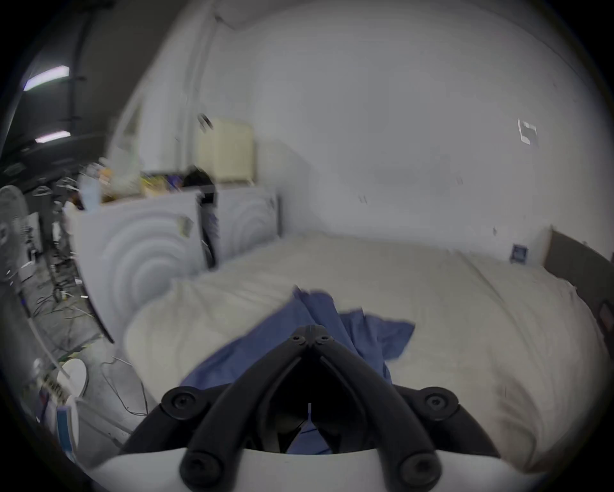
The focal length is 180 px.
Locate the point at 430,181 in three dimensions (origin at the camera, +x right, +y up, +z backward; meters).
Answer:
(0.774, 0.408, -0.925)

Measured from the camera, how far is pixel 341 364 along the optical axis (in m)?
0.068

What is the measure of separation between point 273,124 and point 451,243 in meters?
1.592

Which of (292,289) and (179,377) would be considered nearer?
(179,377)

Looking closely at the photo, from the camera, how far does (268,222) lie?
4.118 ft

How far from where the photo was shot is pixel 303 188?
131.9cm

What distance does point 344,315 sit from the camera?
401 millimetres

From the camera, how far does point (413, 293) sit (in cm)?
52.1

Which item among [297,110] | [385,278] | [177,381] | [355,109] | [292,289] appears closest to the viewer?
[177,381]

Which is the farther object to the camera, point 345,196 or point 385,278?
point 345,196

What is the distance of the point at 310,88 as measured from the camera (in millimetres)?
1043

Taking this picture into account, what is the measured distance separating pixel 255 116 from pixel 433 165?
4.765ft

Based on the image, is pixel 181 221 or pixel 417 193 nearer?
pixel 181 221

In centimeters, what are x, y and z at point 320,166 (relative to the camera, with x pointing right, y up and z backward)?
(9.5, 56.8, -121.4)

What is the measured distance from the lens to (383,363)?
276 mm

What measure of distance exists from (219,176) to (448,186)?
1.479 meters

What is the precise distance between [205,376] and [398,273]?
0.698m

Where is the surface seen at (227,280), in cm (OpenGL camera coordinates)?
(-28.0, -12.0, -59.3)

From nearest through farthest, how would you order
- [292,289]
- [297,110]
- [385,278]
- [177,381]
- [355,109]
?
[177,381], [292,289], [385,278], [355,109], [297,110]

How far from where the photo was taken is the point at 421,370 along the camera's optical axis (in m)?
0.265

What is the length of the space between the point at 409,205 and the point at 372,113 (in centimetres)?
65.7

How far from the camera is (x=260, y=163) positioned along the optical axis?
4.644ft

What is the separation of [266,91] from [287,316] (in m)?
1.729
